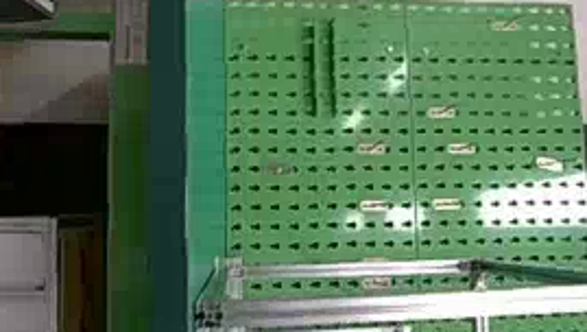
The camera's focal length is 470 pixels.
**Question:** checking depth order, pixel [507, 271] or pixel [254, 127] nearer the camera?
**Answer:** Pixel [507, 271]

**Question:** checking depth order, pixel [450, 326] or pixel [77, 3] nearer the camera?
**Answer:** Pixel [450, 326]

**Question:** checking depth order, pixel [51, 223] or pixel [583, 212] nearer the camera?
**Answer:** Pixel [51, 223]

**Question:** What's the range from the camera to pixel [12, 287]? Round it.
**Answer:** 0.8 meters

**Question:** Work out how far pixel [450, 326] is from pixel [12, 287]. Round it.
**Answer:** 1.0 meters

